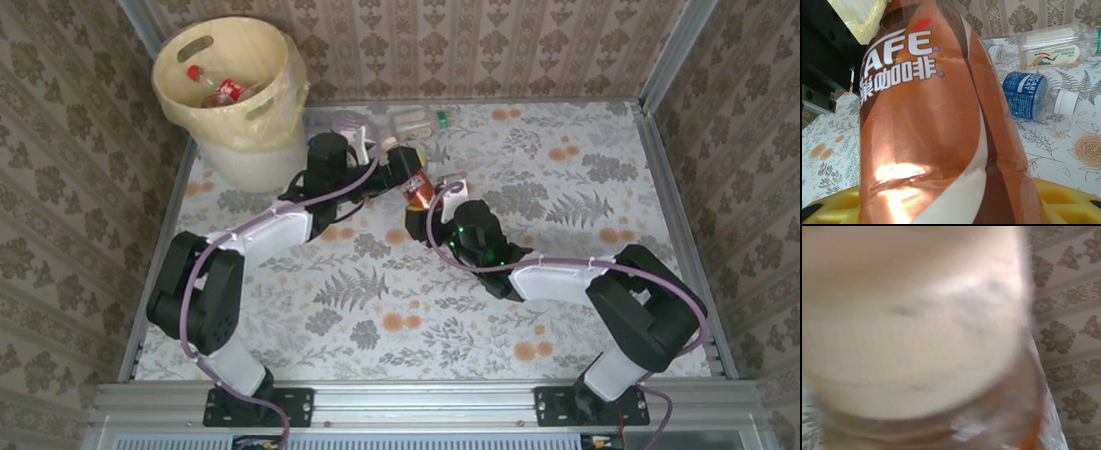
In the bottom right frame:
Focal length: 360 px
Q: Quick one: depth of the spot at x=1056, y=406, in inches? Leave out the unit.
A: 28.9
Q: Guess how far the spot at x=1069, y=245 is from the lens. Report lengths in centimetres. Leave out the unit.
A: 67.1
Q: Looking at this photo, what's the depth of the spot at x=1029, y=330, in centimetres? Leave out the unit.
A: 74.1
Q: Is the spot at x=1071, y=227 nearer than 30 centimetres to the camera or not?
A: no
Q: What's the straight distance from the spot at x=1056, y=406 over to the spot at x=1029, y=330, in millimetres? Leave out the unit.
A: 160
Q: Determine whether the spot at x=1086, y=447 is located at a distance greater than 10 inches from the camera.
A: yes
